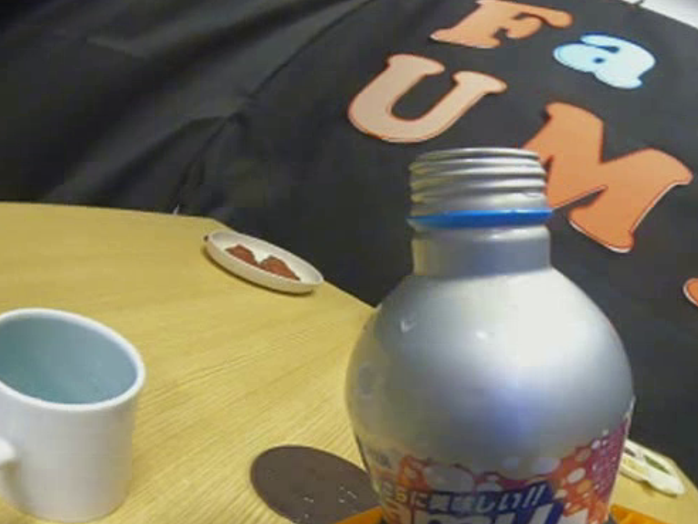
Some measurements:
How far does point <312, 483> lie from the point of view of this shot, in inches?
The camera is 11.2 in from point <312, 483>.
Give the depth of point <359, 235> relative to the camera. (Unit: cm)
Maybe 89.9 cm.
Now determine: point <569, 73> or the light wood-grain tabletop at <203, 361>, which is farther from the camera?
Probably point <569, 73>.
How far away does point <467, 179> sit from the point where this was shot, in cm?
Around 8.9 cm.
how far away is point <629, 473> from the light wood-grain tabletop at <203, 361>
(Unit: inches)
roughly 24.0 in
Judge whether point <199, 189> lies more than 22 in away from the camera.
yes
